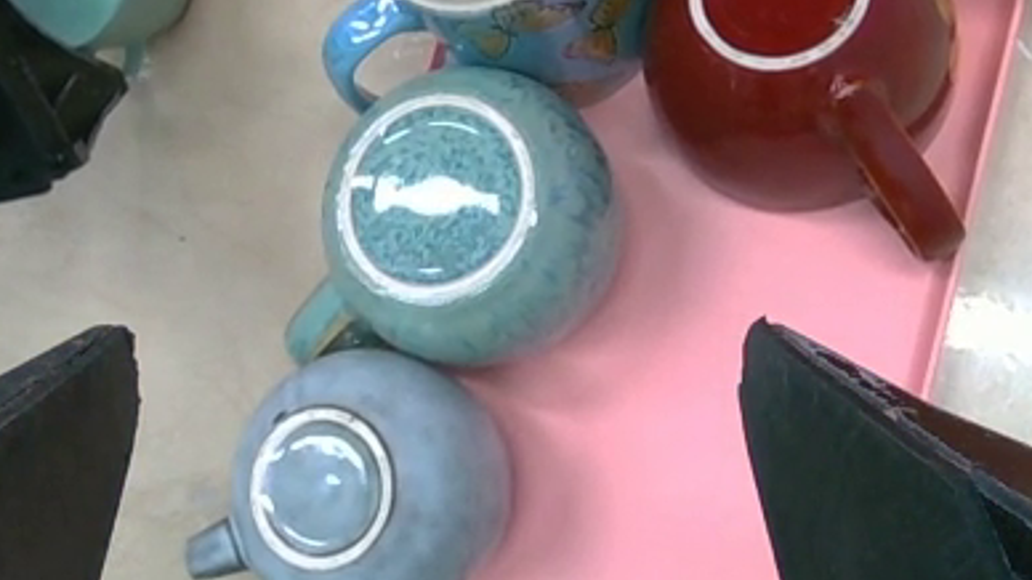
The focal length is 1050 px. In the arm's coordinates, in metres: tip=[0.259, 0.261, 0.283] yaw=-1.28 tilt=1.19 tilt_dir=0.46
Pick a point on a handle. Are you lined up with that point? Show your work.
Handle: pixel (897, 179)
Where the gripper would land, going straight down: (726, 458)
Error right in the image ≈ 0.068 m
Error up in the image ≈ 0.081 m
Image right, in the arm's axes = (cos(yaw), sin(yaw)) = (cos(-1.28), sin(-1.28)) = (0.287, -0.958)
Image up, in the arm's axes = (-sin(yaw), cos(yaw)) = (0.958, 0.287)
Move = error right * image right + error up * image up = 0.068 * (0.287, -0.958) + 0.081 * (0.958, 0.287) = (0.097, -0.042) m
Goal = tip + move = (0.259, 0.261) + (0.097, -0.042) = (0.356, 0.219) m
Distance to move = sqrt(0.097^2 + (-0.042)^2) = 0.106 m
Lined up (within 0.02 m)? 0.106 >= 0.02, so no
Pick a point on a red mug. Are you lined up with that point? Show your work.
Red mug: pixel (804, 14)
Where the gripper would land, going straight down: (726, 458)
Error right in the image ≈ 0.048 m
Error up in the image ≈ 0.128 m
Image right, in the arm's axes = (cos(yaw), sin(yaw)) = (cos(-1.28), sin(-1.28)) = (0.287, -0.958)
Image up, in the arm's axes = (-sin(yaw), cos(yaw)) = (0.958, 0.287)
Move = error right * image right + error up * image up = 0.048 * (0.287, -0.958) + 0.128 * (0.958, 0.287) = (0.136, -0.009) m
Goal = tip + move = (0.259, 0.261) + (0.136, -0.009) = (0.395, 0.252) m
Distance to move = sqrt(0.136^2 + (-0.009)^2) = 0.136 m
Lined up (within 0.02 m)? 0.136 >= 0.02, so no
